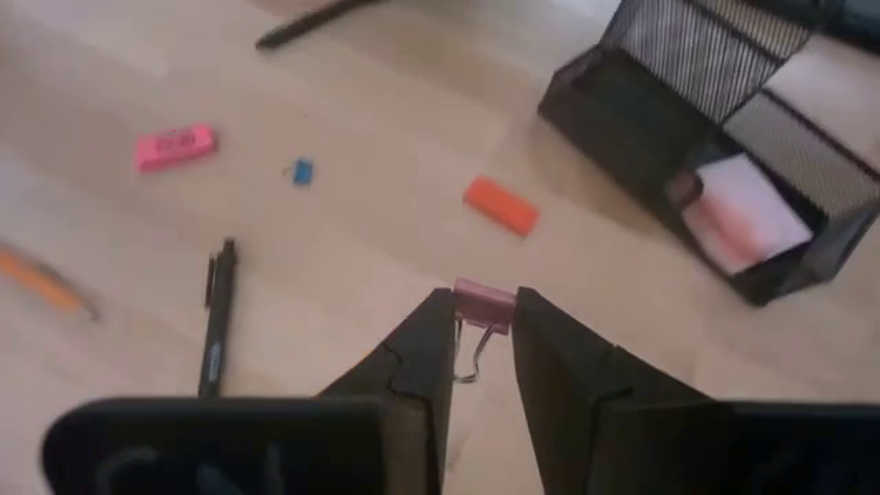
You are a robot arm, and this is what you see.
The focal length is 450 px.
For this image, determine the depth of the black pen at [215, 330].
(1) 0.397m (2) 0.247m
(2) 0.247m
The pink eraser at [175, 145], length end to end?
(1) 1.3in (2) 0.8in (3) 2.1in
(3) 2.1in
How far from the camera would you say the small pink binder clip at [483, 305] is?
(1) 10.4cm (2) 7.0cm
(1) 10.4cm
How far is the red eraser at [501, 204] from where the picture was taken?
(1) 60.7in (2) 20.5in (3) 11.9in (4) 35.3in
(3) 11.9in
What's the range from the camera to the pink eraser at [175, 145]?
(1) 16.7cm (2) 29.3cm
(2) 29.3cm
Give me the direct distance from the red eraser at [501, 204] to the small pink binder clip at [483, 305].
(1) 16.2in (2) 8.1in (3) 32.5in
(2) 8.1in
